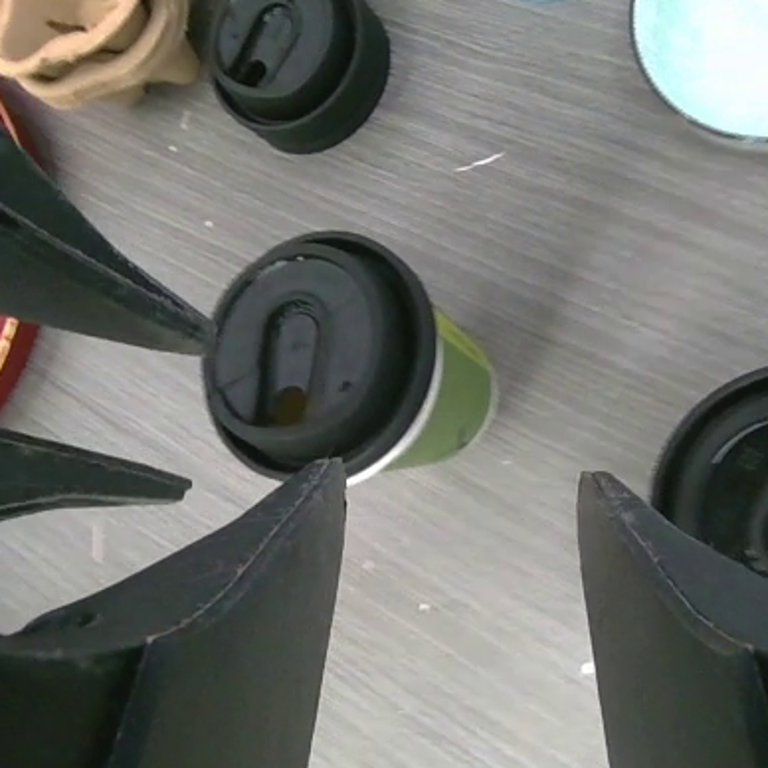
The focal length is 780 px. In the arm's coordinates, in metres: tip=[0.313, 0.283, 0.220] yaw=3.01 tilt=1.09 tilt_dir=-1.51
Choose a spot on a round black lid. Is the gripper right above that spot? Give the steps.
Round black lid: pixel (313, 359)
Spot straight below the gripper: (623, 519)
Error right in the picture ≈ -0.078 m
Error up in the picture ≈ 0.049 m
Picture right, in the arm's axes = (cos(yaw), sin(yaw)) = (cos(3.01), sin(3.01)) = (-0.991, 0.131)
Picture up, in the arm's axes = (-sin(yaw), cos(yaw)) = (-0.131, -0.991)
Move = error right · picture right + error up · picture up = -0.078 · (-0.991, 0.131) + 0.049 · (-0.131, -0.991) = (0.071, -0.059) m
Target = tip + move = (0.313, 0.283) + (0.071, -0.059) = (0.384, 0.224) m
Length of the move = √(0.071² + (-0.059)²) = 0.092 m
Lined up (within 0.02 m)? 0.092 ≥ 0.02, so no
